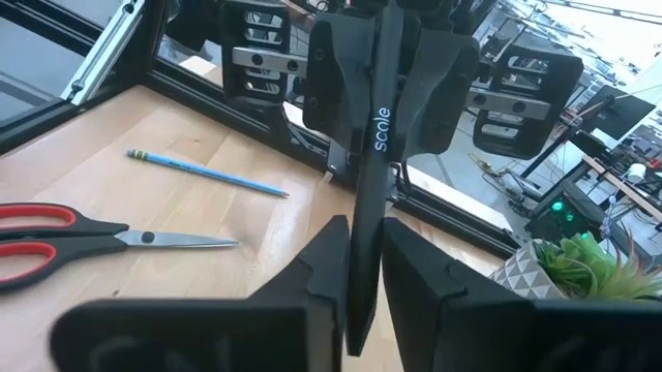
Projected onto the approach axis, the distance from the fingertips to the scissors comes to 12.5 centimeters.
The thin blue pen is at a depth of 35.2 centimeters.
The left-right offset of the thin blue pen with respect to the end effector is 21.7 centimeters to the left.
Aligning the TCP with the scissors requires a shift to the left.
